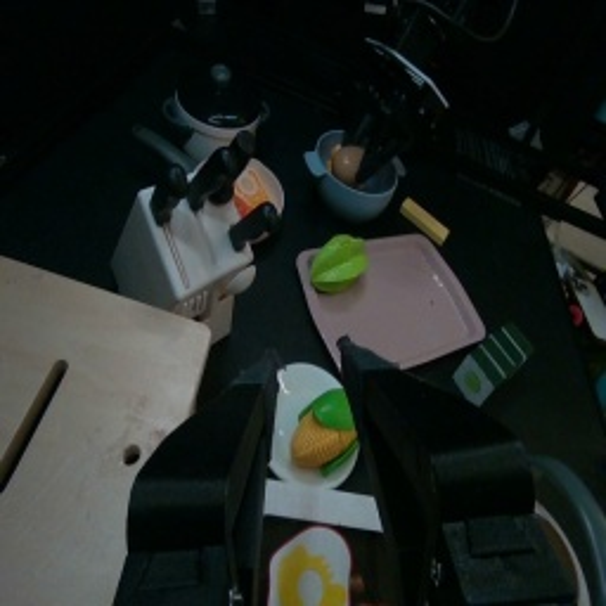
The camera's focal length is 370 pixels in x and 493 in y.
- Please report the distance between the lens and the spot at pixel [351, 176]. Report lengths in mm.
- approx. 557 mm
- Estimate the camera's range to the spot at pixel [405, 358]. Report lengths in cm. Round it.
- approx. 48 cm
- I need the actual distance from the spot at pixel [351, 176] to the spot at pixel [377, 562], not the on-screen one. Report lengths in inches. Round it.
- approx. 15 in
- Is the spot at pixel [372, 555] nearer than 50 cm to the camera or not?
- yes
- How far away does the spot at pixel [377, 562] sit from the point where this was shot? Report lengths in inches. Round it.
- approx. 13 in
